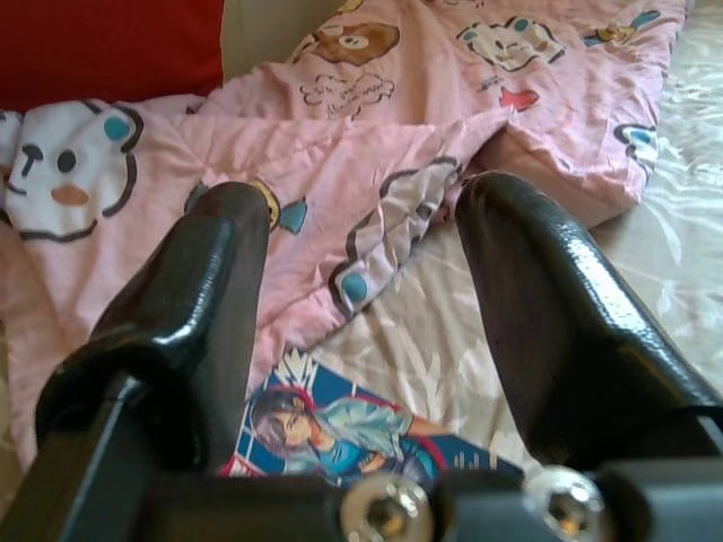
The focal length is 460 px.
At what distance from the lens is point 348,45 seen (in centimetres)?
80.5

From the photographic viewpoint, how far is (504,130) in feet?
1.648

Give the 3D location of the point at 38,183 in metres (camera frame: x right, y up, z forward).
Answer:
(-0.309, 0.082, 0.434)

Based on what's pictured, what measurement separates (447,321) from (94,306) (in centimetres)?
31.4

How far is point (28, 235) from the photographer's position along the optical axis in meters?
0.412

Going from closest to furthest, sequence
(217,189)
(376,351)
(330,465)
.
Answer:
(217,189)
(330,465)
(376,351)

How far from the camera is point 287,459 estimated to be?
1.079ft

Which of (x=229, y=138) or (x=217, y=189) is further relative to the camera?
(x=229, y=138)

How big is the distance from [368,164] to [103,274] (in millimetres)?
285

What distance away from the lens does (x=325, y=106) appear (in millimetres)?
648

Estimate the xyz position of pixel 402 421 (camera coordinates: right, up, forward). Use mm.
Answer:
(35, -121, 351)

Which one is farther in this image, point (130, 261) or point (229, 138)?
point (229, 138)

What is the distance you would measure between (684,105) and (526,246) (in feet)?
2.768

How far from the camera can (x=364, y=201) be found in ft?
1.530

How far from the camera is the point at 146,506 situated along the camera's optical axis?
0.165 ft

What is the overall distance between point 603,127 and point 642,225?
0.171 meters

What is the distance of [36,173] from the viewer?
0.436 metres

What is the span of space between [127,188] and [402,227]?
286mm

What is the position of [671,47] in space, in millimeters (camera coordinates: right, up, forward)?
(540, 377, 761)

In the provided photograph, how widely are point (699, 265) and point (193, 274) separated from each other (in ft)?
1.850

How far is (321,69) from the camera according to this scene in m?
0.739

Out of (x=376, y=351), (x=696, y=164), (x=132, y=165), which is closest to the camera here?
(x=376, y=351)

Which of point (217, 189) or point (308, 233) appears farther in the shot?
point (308, 233)
